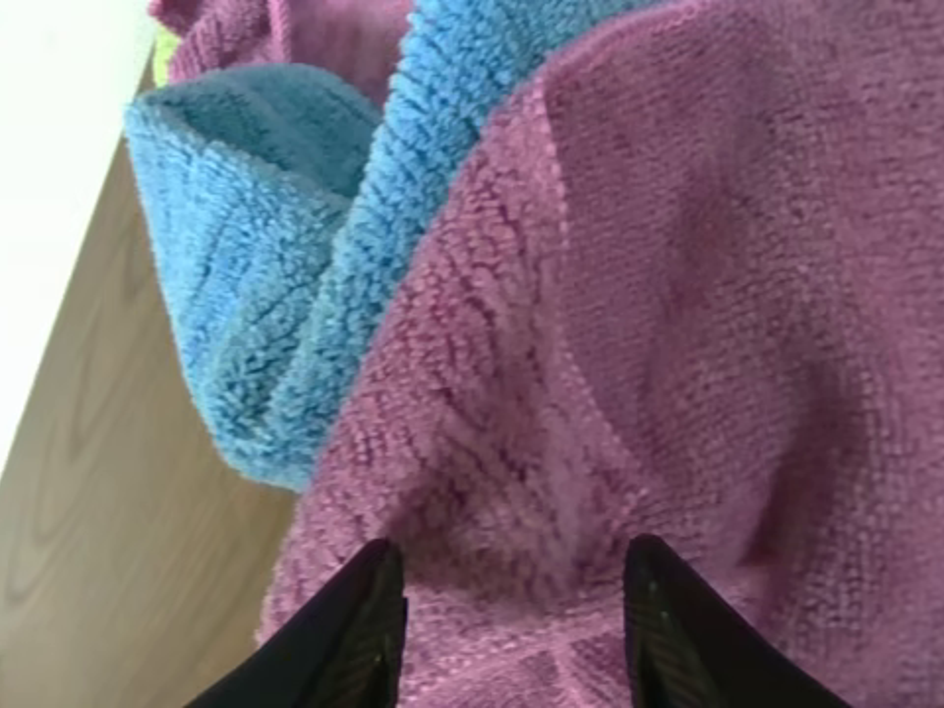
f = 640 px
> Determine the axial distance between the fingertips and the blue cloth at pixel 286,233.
approx. 48 millimeters
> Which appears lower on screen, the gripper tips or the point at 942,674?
the point at 942,674
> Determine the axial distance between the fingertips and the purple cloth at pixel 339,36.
approx. 160 millimeters
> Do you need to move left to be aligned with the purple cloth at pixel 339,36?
yes
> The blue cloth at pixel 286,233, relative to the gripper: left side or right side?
left
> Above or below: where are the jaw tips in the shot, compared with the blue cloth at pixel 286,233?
below
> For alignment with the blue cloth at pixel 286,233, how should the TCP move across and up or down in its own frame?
42 millimeters left; 41 millimeters up
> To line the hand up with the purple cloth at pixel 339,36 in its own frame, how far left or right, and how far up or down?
55 millimeters left; 79 millimeters up
